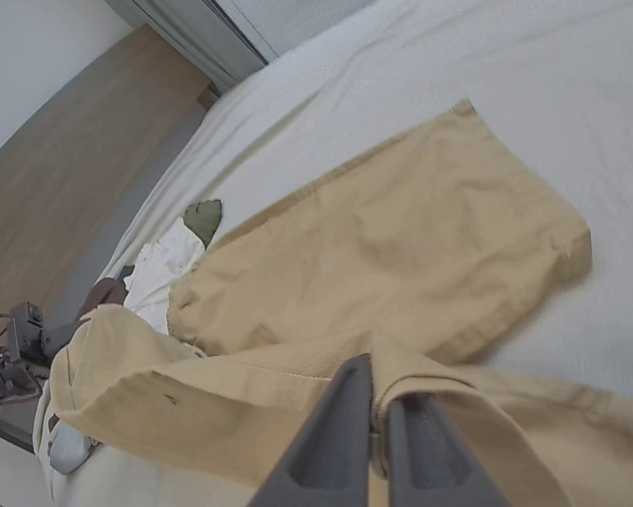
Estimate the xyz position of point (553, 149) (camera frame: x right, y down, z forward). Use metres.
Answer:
(0.188, -0.077, 0.215)

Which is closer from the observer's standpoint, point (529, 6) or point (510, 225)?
point (510, 225)

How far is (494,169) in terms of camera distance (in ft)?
0.80

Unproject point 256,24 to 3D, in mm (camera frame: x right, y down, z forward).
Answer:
(-279, -906, 1164)

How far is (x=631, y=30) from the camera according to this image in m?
0.19

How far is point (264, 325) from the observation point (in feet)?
0.98

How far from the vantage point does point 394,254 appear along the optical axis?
0.27m

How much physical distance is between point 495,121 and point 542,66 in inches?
3.56

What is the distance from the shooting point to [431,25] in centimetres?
47.4

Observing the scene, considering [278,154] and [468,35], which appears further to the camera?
[278,154]

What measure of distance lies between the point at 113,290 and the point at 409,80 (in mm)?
681

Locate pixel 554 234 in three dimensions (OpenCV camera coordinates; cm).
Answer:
(14.3, -0.6, 17.1)

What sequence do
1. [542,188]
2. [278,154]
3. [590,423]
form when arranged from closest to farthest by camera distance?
[590,423]
[542,188]
[278,154]

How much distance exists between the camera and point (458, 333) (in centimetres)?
19.5

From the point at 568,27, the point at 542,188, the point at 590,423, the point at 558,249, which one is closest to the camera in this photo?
the point at 590,423

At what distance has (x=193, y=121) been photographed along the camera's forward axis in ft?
4.31

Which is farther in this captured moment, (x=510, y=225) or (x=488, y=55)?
(x=488, y=55)

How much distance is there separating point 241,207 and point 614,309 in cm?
51.0

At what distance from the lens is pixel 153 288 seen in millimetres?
517

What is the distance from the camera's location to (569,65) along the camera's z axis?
23.5 cm

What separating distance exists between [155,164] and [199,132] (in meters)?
0.20

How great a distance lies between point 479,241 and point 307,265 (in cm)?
17.3

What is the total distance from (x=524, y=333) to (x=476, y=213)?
0.10m
